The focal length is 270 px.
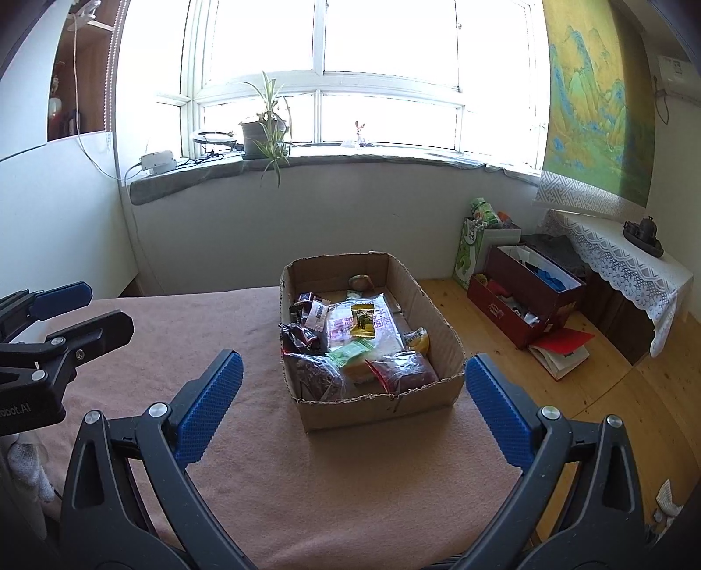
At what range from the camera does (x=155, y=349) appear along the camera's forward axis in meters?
0.307

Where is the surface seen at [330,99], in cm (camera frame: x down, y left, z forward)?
(-97.4, 11.8, 125.0)

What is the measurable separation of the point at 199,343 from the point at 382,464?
0.937 ft

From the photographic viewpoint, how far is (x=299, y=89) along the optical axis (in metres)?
1.184

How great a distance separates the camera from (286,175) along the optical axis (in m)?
0.724

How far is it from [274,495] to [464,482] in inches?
6.54

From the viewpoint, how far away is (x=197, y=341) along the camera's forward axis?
1.085ft

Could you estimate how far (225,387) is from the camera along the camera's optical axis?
0.089 meters

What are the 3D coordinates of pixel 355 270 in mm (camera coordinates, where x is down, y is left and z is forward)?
(-11, -5, 426)

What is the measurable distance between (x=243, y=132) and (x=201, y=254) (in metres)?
0.407

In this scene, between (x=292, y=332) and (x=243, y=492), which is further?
(x=292, y=332)

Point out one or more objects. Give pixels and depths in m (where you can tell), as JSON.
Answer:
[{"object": "lace-covered side table", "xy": [631, 271]}, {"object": "green sachet", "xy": [350, 351], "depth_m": 0.265}, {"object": "red-sealed bag", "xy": [408, 366], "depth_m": 0.248}, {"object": "pink cloth-covered table", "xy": [246, 495], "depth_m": 0.162}, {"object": "wooden floor", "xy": [614, 395]}, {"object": "green bag", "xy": [483, 211], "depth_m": 0.807}]

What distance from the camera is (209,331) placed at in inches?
13.84

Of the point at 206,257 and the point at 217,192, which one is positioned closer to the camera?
the point at 217,192

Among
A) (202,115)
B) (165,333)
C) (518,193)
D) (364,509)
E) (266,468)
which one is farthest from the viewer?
(202,115)

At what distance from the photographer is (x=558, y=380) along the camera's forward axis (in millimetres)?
529

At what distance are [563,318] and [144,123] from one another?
1616 millimetres

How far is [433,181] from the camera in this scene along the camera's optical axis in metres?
0.808
